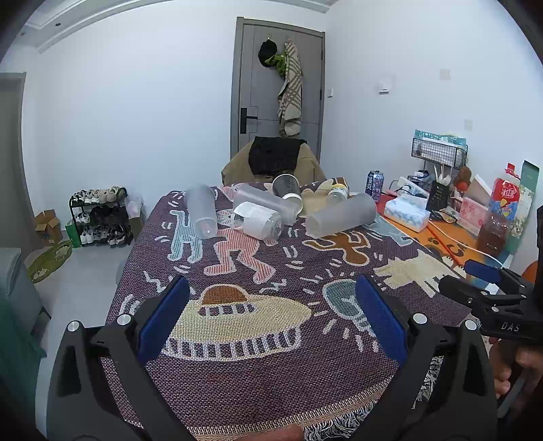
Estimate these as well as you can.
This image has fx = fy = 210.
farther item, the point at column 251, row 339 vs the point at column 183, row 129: the point at column 183, row 129
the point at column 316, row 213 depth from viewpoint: 18.3 inches
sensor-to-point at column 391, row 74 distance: 37.6 inches
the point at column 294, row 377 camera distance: 7.3 inches
